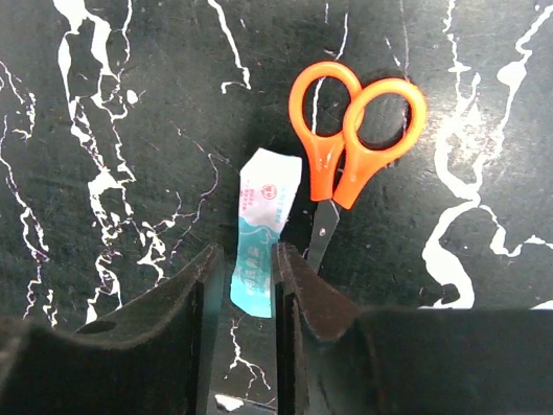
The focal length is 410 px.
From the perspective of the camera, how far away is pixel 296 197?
0.151m

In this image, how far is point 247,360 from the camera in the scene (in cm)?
19.5

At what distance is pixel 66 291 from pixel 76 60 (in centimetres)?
11.2

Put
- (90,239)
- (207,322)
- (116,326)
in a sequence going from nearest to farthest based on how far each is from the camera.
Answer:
1. (116,326)
2. (207,322)
3. (90,239)

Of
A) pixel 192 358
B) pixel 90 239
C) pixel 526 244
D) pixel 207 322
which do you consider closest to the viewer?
pixel 192 358

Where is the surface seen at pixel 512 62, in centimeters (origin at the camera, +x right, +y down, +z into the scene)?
(6.8, -4.2, 11.8)

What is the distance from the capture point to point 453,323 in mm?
34

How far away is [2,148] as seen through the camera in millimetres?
164

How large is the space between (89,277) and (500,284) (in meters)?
0.174

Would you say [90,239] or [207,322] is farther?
[90,239]

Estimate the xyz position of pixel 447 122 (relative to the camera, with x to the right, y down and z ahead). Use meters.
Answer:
(0.054, -0.027, 0.129)

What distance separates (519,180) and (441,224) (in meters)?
0.028

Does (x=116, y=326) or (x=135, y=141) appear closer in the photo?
(x=116, y=326)

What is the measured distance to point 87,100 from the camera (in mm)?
148

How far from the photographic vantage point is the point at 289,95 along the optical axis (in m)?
0.134

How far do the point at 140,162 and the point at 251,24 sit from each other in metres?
0.066

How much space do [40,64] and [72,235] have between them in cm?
7.3

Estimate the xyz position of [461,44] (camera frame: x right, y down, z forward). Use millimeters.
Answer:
(53, -47, 119)

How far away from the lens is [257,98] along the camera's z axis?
5.38 inches

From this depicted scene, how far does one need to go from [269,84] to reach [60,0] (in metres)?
0.075

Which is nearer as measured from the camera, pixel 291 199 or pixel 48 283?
pixel 291 199

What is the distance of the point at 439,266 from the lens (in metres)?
0.153

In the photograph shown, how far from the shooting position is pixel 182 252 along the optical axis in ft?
0.565
